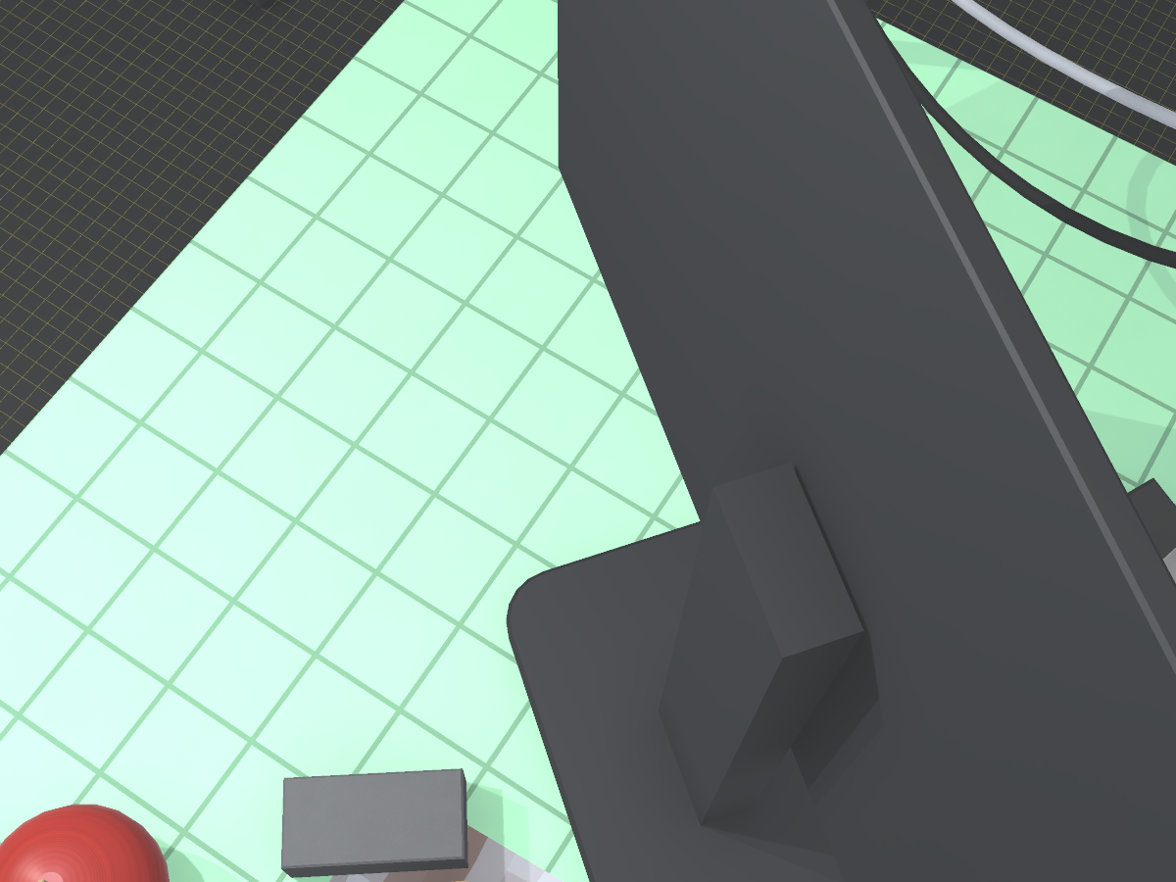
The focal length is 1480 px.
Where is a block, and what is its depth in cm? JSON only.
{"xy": [374, 823], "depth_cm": 64.1}
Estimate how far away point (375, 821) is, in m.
0.642
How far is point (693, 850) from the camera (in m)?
0.658
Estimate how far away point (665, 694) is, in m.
0.646
